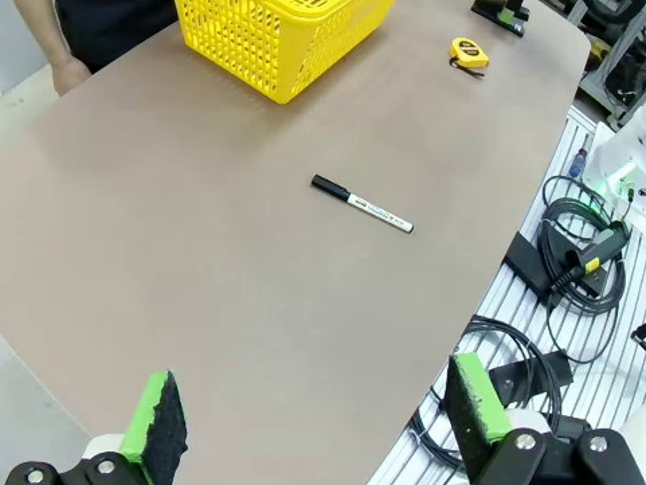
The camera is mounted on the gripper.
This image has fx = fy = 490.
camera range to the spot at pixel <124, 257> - 0.503 meters
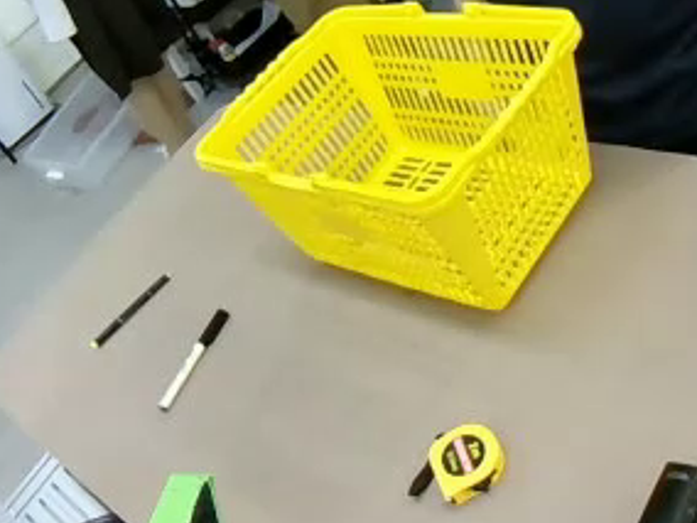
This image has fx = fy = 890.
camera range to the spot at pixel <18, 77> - 4.004 meters
